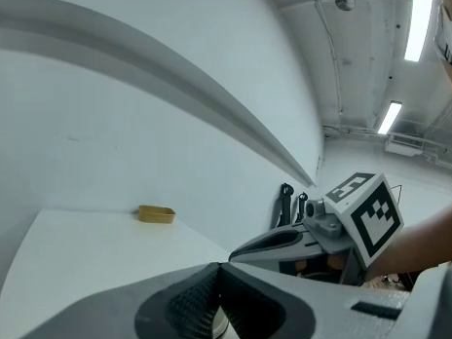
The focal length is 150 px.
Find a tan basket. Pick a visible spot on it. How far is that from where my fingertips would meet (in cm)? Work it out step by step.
Where the fingertips would meet: pixel (228, 259), depth ≈ 11.0 cm
Tan basket: pixel (149, 214), depth ≈ 60.7 cm
Forward = object depth − fingertip depth = 60.7 − 11.0 = 49.7 cm
Right of the fingertips ≈ -31.0 cm
Down from the fingertips ≈ 4.8 cm
Distance = √(forward² + right² + down²) = √(49.7² + (-31.0)² + 4.8²) = 58.8 cm
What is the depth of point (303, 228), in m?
0.175
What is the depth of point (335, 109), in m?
2.635
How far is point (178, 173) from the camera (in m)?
0.820
